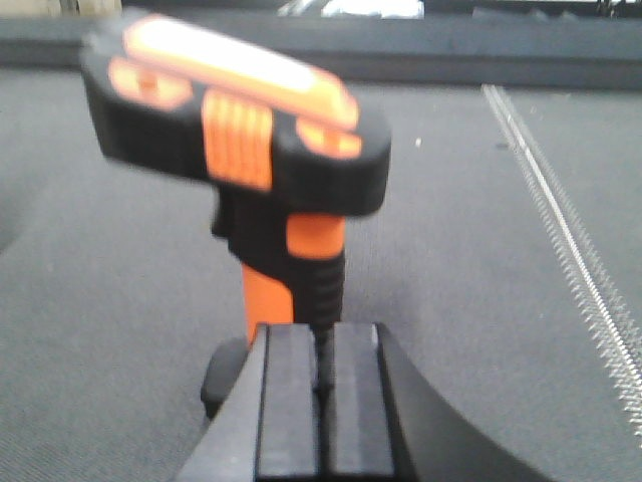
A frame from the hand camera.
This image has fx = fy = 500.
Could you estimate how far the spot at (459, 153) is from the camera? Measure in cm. 50.8 cm
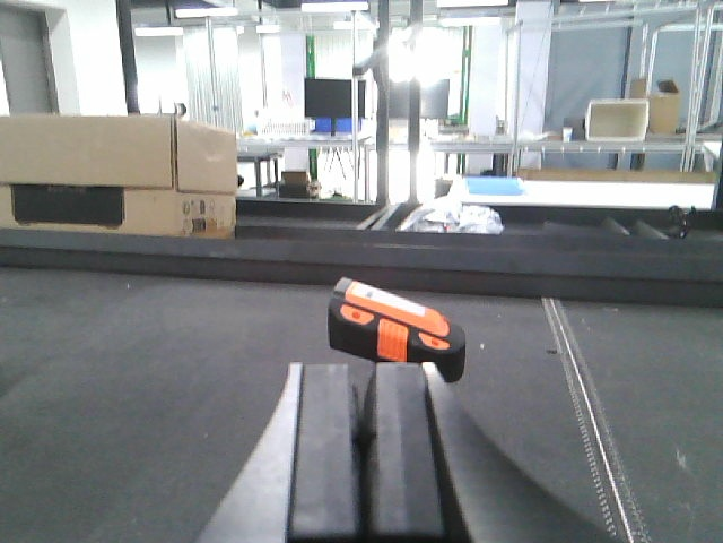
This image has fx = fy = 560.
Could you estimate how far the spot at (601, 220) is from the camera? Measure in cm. 185.5 cm
